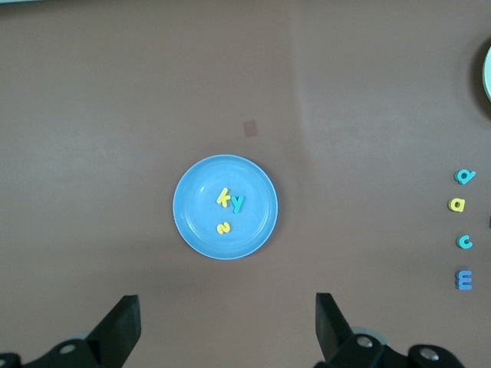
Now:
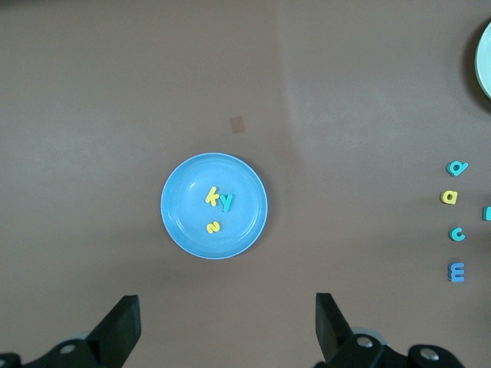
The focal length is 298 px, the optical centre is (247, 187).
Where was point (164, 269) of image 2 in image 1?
[173, 268]
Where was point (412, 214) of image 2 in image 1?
[420, 220]
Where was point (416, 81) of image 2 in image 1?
[425, 91]
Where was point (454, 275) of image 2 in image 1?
[461, 283]
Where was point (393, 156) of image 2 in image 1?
[401, 162]
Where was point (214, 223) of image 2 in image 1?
[224, 224]
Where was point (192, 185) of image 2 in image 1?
[204, 186]
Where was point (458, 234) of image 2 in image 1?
[465, 242]
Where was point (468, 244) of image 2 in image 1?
[475, 251]
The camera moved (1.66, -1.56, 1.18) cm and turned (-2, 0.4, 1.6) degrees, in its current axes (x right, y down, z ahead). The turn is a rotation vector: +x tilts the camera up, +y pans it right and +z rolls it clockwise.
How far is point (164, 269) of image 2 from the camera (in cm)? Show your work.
In image 1: (173, 268)
Lens distortion: small
With the camera's turn undone = (173, 268) rotated by (2, -0.4, -1.6) degrees = (174, 259)
Parallax in x = 174 - 164 = 10 px
Pixels from centre = 174 - 247 = -73 px
Depth = (focal length * move right - pixels from centre * move ahead) / parallax = (298 * 1.66 - (-73) * 1.18) / 10 = (494.68 - (-86.14)) / 10 = 580.82 / 10 = 58.1 cm
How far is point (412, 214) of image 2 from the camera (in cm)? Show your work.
In image 1: (420, 220)
Lens distortion: small
With the camera's turn undone = (420, 220) rotated by (2, -0.4, -1.6) degrees = (417, 205)
Parallax in y = 205 - 214 = -9 px, too small to triangulate
Estimated depth ≈ 55.9 cm
